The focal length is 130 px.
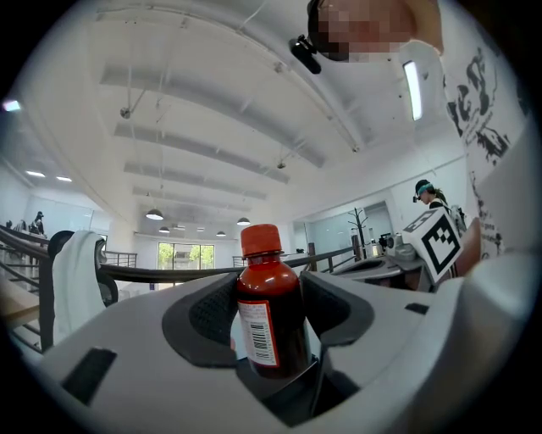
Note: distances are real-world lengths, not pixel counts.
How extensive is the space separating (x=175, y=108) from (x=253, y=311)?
131.85 inches

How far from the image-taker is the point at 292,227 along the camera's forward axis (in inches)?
204.55

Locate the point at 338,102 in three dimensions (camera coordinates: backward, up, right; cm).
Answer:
(-164.9, 196.4, 121.4)

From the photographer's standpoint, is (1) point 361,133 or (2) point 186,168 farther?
(2) point 186,168

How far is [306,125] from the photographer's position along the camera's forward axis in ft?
8.244

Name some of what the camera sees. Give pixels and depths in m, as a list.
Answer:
- bottle [269,306]: 0.089 m

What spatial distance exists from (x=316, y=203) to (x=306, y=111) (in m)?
2.696

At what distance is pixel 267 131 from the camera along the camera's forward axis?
8.327ft

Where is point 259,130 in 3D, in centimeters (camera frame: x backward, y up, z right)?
(-243.3, 176.0, -20.6)

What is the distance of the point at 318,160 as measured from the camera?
372.8 centimetres

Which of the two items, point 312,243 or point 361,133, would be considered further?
point 312,243

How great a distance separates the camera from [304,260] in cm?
132.8

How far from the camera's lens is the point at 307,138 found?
2911mm

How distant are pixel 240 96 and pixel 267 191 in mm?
3967

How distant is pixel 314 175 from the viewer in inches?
164.75

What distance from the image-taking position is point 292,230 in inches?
202.78

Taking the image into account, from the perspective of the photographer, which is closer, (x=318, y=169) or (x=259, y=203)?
(x=318, y=169)

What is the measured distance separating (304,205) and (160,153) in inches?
188.66
